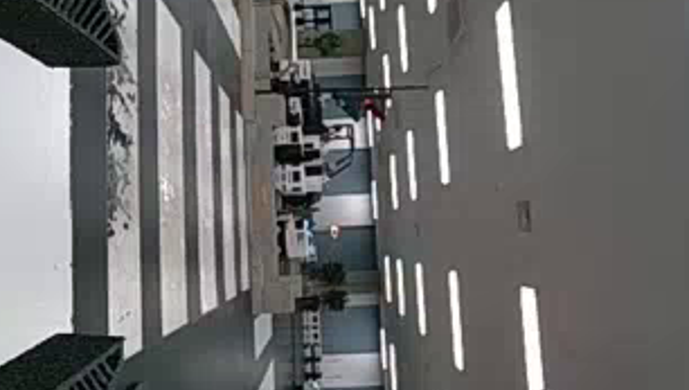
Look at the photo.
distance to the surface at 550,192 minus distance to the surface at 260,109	-3.10 m
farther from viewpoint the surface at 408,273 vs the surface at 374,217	the surface at 374,217
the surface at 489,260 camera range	5.06 m
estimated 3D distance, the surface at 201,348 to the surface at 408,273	6.46 m
